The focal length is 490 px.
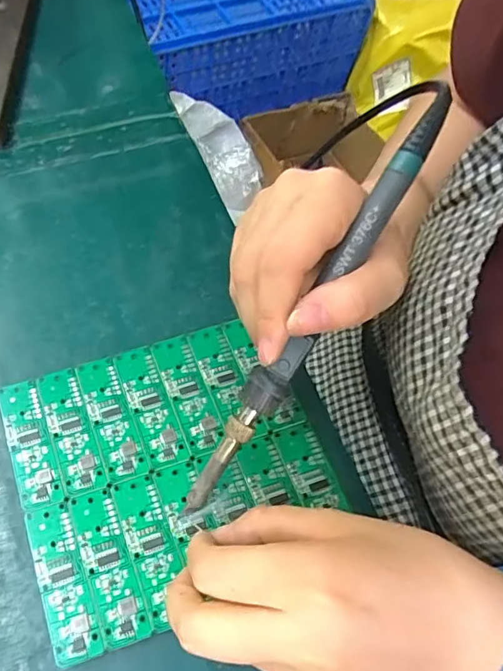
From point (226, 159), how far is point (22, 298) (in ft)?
2.425

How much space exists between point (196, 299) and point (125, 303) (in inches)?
1.71

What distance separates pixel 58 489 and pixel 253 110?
1.109 meters

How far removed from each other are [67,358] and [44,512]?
0.091 metres

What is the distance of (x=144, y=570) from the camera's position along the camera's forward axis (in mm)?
210

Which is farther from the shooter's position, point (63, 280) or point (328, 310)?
point (63, 280)

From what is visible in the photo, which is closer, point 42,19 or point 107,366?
point 107,366

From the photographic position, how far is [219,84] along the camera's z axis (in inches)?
42.28

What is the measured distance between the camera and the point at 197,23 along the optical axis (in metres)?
1.025

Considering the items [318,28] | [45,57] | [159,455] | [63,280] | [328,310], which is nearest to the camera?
[328,310]

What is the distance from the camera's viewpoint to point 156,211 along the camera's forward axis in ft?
1.091

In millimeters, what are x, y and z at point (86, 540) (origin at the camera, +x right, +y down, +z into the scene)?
(-79, 97, 211)

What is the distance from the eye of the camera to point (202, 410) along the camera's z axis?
25.6 cm

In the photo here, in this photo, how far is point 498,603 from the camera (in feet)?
0.599

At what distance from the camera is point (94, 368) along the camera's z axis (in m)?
0.257

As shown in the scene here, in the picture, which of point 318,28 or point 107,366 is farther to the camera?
point 318,28

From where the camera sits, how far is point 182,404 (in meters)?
0.256

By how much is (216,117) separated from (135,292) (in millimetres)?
758

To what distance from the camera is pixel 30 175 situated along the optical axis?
328 mm

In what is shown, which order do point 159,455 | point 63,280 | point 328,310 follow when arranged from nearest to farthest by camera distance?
point 328,310, point 159,455, point 63,280

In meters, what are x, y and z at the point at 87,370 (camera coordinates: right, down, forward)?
(-0.092, 0.020, 0.255)

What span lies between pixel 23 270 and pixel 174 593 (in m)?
0.212

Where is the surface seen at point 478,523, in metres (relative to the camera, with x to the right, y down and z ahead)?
(0.087, 0.077, 0.209)
